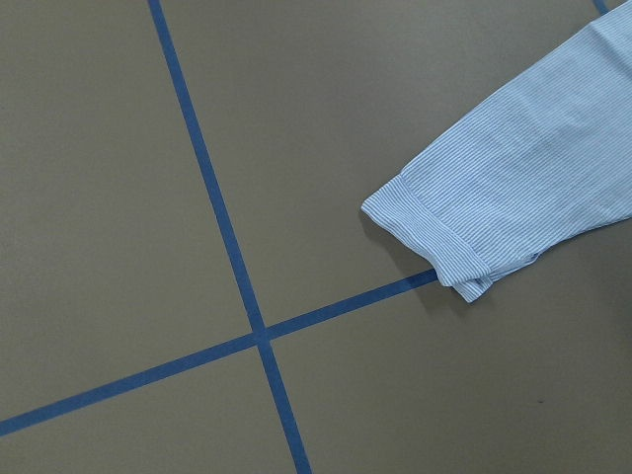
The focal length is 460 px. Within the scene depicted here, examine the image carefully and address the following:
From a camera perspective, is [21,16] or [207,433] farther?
[21,16]

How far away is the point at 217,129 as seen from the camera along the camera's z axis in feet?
1.258

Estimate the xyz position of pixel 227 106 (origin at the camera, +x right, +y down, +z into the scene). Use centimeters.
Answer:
(-7.5, -11.3, 38.9)

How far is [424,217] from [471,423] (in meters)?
0.159

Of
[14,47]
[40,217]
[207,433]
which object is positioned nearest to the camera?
[207,433]

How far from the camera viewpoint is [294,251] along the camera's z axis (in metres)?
0.363

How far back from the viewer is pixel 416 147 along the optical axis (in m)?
0.390

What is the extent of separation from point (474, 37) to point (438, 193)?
159 mm

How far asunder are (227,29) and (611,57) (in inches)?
13.84

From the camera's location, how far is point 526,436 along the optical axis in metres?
0.339

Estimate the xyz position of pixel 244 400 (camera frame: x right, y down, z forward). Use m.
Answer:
(-0.053, 0.117, 0.335)

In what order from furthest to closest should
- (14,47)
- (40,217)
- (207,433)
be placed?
(14,47) > (40,217) > (207,433)

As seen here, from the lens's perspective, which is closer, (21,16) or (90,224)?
(90,224)

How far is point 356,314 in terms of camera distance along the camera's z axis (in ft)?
1.160

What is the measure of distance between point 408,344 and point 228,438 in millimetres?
149

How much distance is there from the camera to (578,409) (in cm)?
34.5

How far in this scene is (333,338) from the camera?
1.143 ft

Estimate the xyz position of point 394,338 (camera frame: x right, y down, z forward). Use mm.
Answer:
(60, 75, 351)

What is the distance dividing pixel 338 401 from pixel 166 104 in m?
0.277

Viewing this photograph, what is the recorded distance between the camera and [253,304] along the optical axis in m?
0.351

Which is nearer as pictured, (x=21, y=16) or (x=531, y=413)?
(x=531, y=413)

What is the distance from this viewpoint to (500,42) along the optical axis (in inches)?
16.51

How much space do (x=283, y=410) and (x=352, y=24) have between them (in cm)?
33.4
